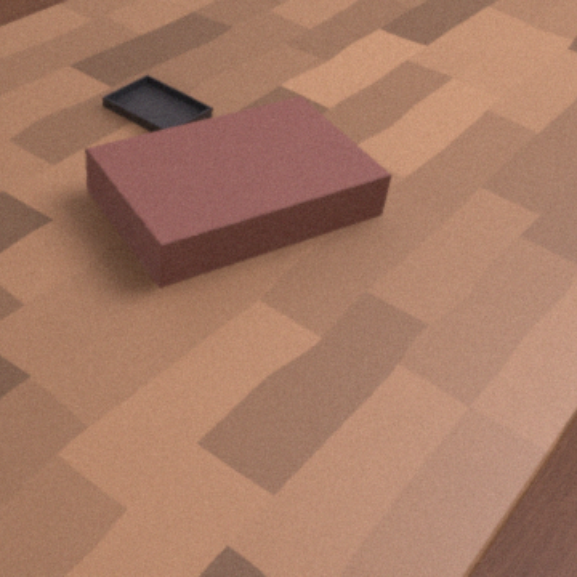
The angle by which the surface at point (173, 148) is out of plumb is 90 degrees.
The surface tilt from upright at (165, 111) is 90 degrees.
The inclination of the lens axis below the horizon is 42 degrees.
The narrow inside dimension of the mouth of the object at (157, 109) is 55 mm.
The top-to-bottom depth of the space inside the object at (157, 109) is 8 mm.
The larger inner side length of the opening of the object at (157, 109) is 77 mm.
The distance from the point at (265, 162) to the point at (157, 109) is 162 mm.
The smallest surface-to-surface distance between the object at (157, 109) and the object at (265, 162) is 36 mm.
